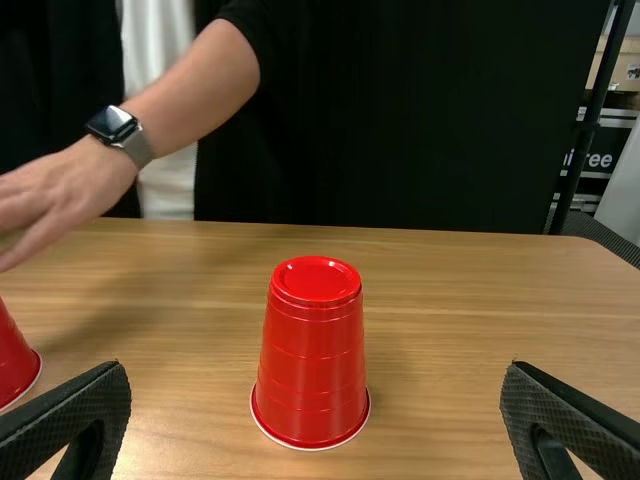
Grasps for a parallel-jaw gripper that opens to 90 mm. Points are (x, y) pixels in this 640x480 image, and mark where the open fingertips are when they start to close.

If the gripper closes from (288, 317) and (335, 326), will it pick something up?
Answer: No

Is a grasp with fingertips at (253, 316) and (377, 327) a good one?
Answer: Yes

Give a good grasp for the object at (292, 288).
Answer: [[251, 317], [378, 323]]

